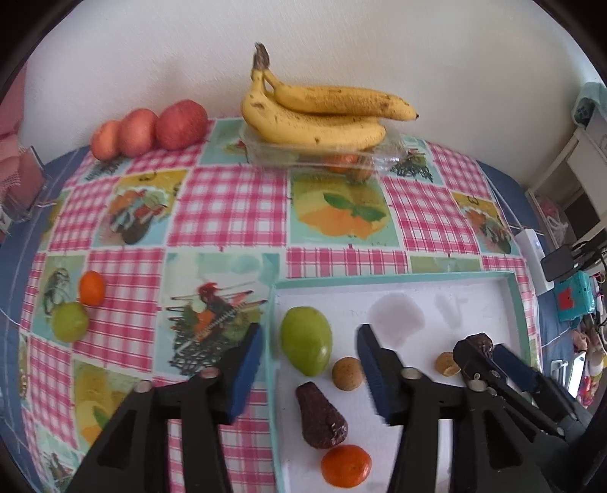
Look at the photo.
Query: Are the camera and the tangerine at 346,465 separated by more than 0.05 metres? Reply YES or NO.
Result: YES
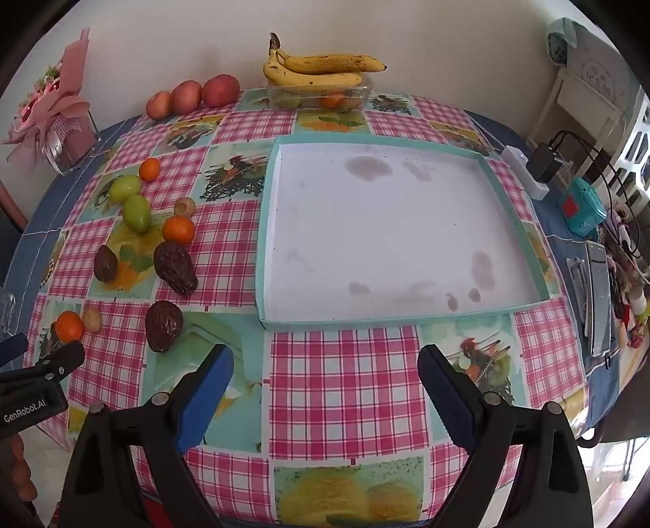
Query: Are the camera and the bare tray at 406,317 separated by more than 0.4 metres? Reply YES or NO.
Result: NO
